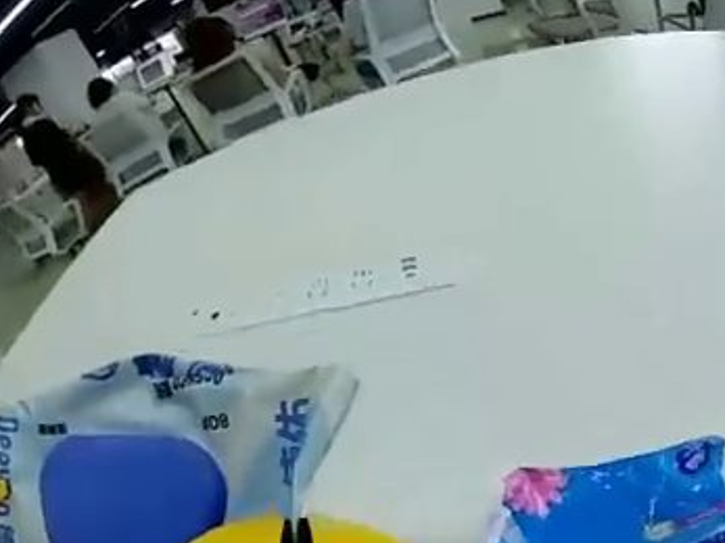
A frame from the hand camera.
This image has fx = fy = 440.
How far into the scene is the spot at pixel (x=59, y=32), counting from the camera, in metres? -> 3.761 m
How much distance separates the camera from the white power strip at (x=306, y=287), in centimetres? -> 40.4 cm
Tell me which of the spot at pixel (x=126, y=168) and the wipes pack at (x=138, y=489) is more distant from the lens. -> the spot at pixel (x=126, y=168)
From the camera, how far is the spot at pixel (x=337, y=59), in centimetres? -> 330.9 cm
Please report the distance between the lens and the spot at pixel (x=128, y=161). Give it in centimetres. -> 255.8 cm
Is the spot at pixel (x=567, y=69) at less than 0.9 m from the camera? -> yes
